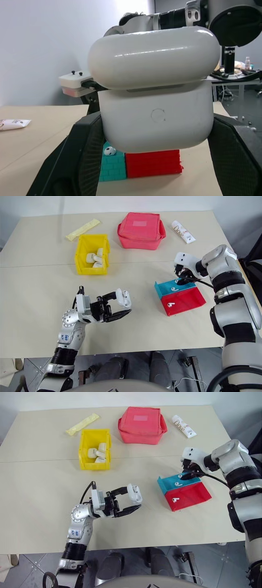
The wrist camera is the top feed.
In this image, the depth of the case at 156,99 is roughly 3.3 in.
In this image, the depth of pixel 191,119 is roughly 3.2 in.
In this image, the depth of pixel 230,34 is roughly 10.5 in.
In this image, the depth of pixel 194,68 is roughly 3.0 in.
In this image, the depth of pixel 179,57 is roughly 3.0 in.
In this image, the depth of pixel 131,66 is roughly 3.0 in.
